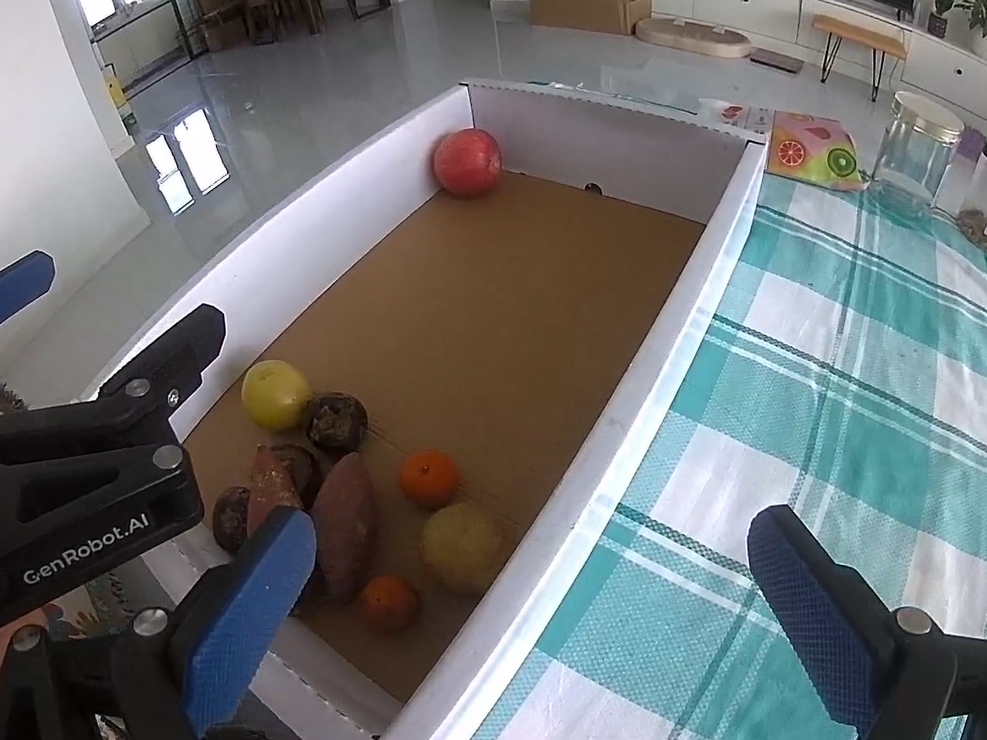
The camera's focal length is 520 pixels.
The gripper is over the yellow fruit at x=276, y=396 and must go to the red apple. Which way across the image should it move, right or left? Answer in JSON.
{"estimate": "right"}

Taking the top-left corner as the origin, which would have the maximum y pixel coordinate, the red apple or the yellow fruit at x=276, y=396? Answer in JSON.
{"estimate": "the yellow fruit"}

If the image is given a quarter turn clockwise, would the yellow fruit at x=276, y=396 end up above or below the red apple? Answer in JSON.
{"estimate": "above"}

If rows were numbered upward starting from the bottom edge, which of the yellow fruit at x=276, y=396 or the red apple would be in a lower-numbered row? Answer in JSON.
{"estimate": "the yellow fruit"}

